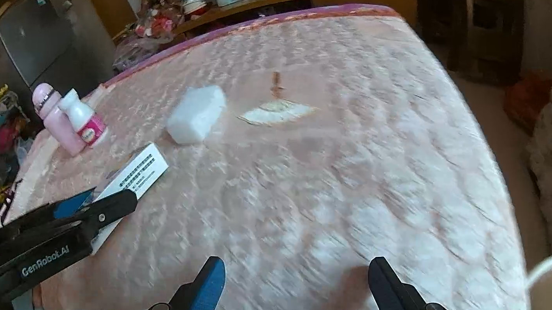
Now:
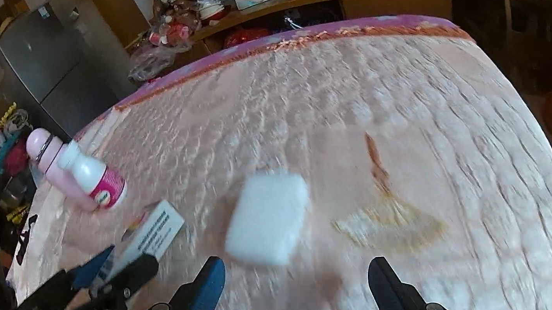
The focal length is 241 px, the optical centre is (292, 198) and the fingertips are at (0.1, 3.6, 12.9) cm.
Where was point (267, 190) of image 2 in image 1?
[195, 93]
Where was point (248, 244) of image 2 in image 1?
[176, 118]
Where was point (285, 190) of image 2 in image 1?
[206, 91]
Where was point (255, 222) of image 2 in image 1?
[183, 108]
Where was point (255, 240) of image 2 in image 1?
[182, 116]
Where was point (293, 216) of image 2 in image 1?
[208, 104]
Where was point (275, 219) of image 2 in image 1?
[196, 104]
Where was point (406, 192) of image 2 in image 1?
[292, 95]
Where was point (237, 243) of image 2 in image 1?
[172, 119]
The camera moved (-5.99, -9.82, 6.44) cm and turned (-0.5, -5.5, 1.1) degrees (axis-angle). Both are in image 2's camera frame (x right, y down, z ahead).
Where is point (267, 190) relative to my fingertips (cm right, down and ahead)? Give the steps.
Same point in image 1: (195, 93)
Lens distortion: too large to triangulate
Depth ~ 15.0 cm
Right of the camera = (x - centre x) * depth / focal length = (267 - 292) * 15.0 / 241 = -1.6 cm
Down from the camera = (y - centre y) * depth / focal length = (190 - 198) * 15.0 / 241 = -0.5 cm
From the fingertips = (right, down, depth) - fingertips = (-1.6, -0.5, 15.0) - (0.1, 3.6, 12.9) = (-1.7, -4.1, 2.1) cm
If I closed now, would that point be between the fingertips? no
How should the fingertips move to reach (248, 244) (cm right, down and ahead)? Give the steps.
Same point in image 1: (176, 118)
Lens distortion: too large to triangulate
Depth ~ 13.5 cm
Right of the camera = (x - centre x) * depth / focal length = (248 - 292) * 13.5 / 241 = -2.5 cm
Down from the camera = (y - centre y) * depth / focal length = (244 - 198) * 13.5 / 241 = 2.6 cm
From the fingertips = (right, down, depth) - fingertips = (-2.5, 2.6, 13.5) - (0.1, 3.6, 12.9) = (-2.6, -1.0, 0.6) cm
If I closed now, would that point be between the fingertips? maybe
